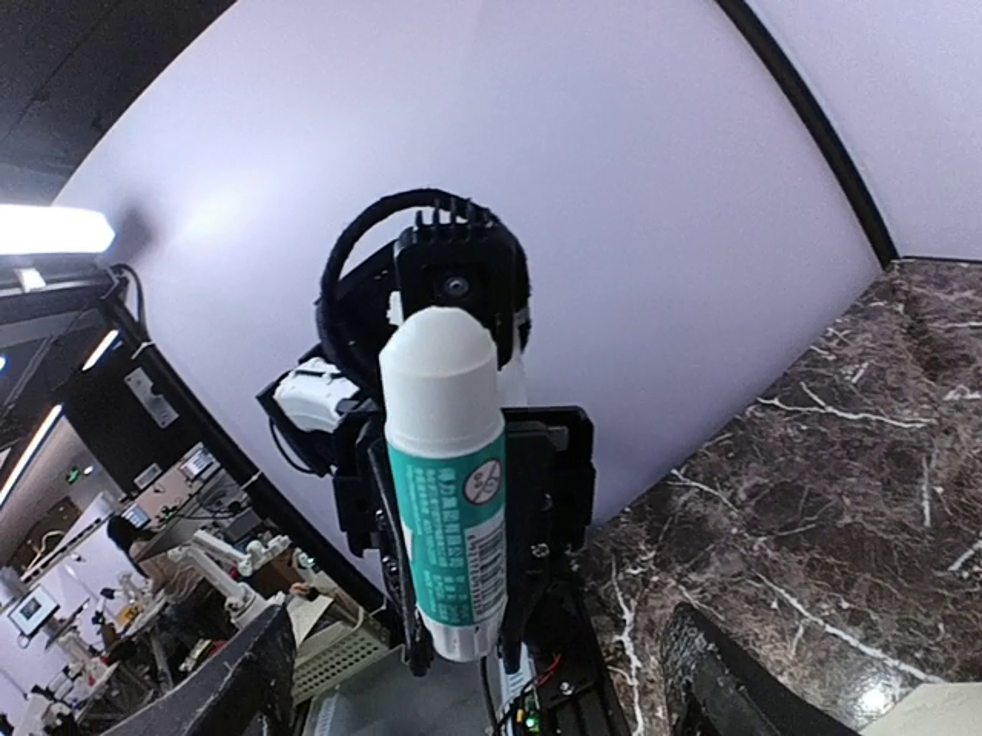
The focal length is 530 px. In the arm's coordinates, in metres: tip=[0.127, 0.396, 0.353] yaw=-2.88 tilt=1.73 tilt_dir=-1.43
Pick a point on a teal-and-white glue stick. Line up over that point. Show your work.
Teal-and-white glue stick: at (445, 422)
Spot straight below the gripper: below the image
Offset right in the image ≈ 0.020 m
Offset up in the image ≈ 0.012 m
Image right, in the arm's axes = (cos(yaw), sin(yaw)) = (cos(-2.88), sin(-2.88)) = (-0.966, -0.259)
Image up, in the arm's axes = (-sin(yaw), cos(yaw)) = (0.259, -0.966)
Move = offset right * image right + offset up * image up = 0.020 * (-0.966, -0.259) + 0.012 * (0.259, -0.966) = (-0.016, -0.017) m
Goal = tip + move = (0.127, 0.396) + (-0.016, -0.017) = (0.111, 0.379) m
Distance to move = sqrt((-0.016)^2 + (-0.017)^2) = 0.023 m
Lined up before moving (within 0.02 m)? 0.023 >= 0.02, so no
